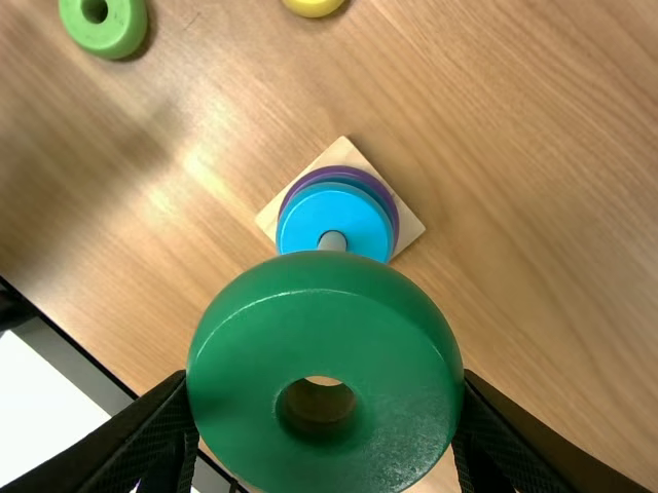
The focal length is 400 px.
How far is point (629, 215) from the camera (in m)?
0.272
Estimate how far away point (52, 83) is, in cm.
27.9
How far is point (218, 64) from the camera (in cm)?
26.8
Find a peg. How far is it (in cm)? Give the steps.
Pixel: (333, 240)
Opposite edges: (320, 241), (345, 241)
Apparent size = 345 − 320 = 25 px
True size ≈ 1.3 cm
Distance from the camera = focal length × true size ÷ apparent size = 400 × 1.3 ÷ 25 = 20.8 cm
